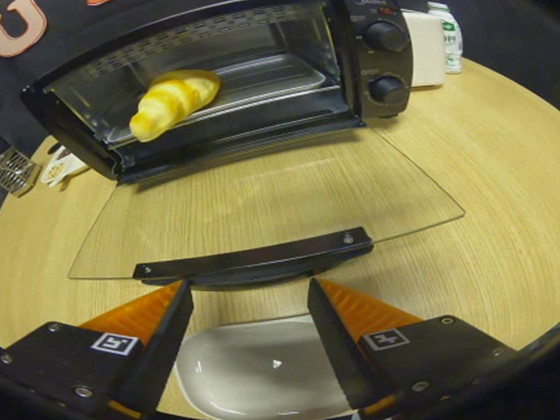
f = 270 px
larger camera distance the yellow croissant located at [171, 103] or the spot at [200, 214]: The spot at [200, 214]
